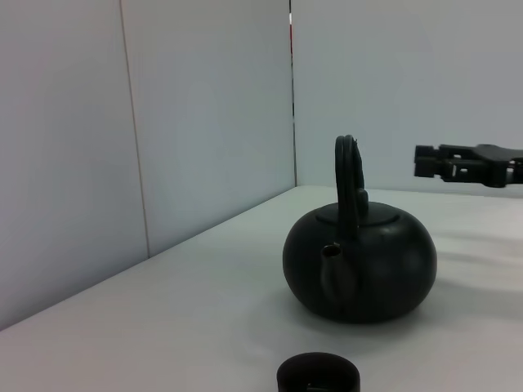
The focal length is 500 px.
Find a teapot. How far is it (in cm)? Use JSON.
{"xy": [360, 265], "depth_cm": 39.2}
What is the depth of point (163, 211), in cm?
65.8
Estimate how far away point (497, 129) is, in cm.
78.6
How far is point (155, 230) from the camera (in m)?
0.650
